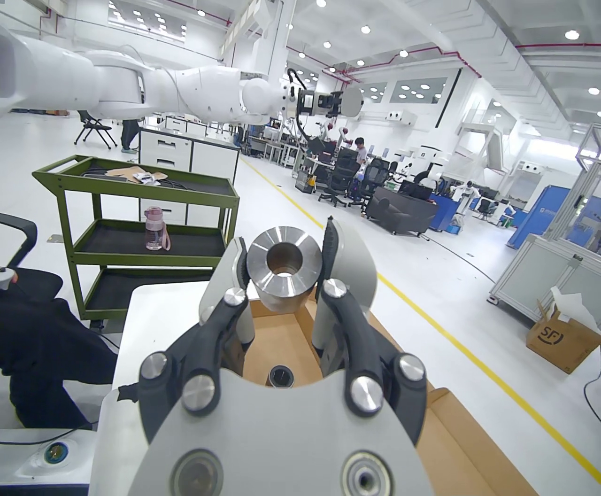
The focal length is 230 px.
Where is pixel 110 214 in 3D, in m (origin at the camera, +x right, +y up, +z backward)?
(-1.642, 0.198, -1.962)

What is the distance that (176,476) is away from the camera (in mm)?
42

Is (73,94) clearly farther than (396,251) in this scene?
No

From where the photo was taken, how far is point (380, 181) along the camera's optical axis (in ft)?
13.507

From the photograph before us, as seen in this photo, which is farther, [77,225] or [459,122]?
[459,122]

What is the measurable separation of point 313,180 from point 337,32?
11.569 feet

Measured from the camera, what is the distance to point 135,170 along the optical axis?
39.77 inches

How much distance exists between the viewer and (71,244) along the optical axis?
32.06 inches

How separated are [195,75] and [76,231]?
1.904 m

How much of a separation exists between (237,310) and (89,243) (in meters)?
1.250

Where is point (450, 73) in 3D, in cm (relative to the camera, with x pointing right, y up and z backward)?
(360.8, 373.6, -481.3)

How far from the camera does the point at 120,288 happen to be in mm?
1165

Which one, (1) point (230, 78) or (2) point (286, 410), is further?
(1) point (230, 78)

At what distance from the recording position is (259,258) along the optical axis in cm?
11.5

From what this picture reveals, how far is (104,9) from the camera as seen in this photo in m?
4.608

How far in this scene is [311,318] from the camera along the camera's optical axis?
59.2 cm

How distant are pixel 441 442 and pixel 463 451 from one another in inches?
2.31
